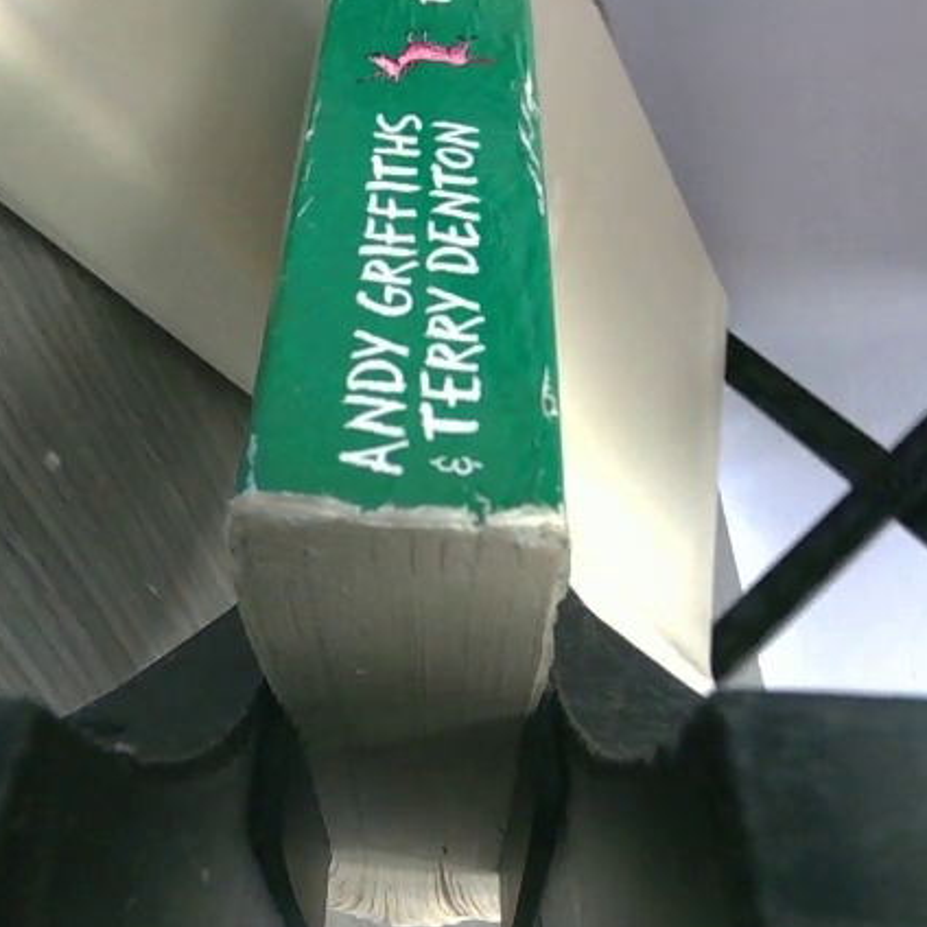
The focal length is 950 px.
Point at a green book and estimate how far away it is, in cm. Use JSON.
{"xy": [396, 508], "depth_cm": 6.9}
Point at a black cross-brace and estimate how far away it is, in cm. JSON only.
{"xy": [893, 475], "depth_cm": 47.3}
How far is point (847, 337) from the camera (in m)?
0.56
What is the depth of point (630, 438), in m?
0.40
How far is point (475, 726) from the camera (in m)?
0.09
